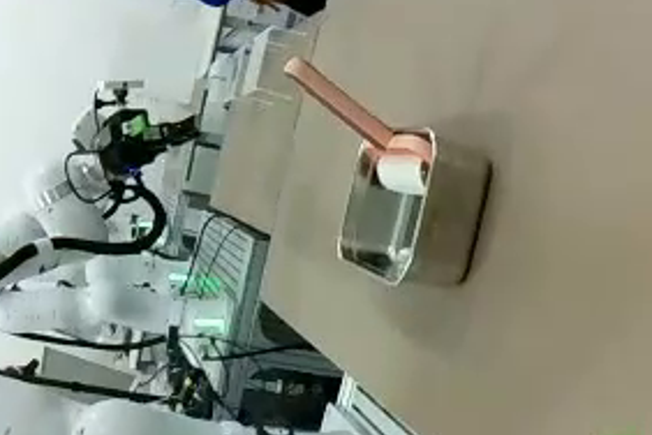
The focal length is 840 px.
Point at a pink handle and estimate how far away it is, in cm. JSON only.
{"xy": [359, 121], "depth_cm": 69.8}
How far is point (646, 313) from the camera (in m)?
0.455
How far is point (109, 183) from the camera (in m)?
1.304
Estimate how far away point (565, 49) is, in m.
0.594
